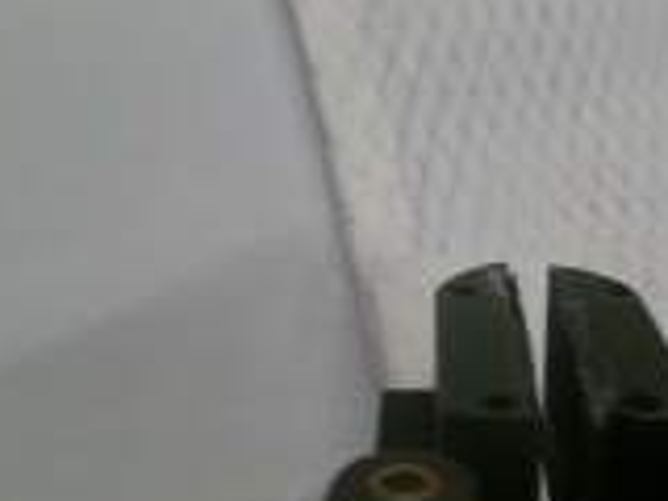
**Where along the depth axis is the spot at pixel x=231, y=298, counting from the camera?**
It's roughly 5.4in from the lens.

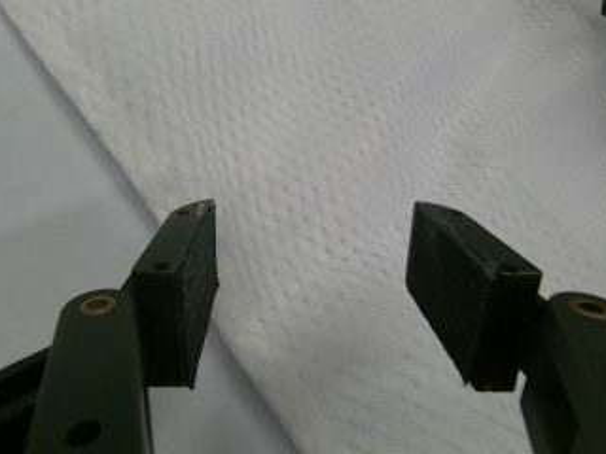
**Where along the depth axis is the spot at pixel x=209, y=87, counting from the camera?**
It's roughly 6.3in from the lens.

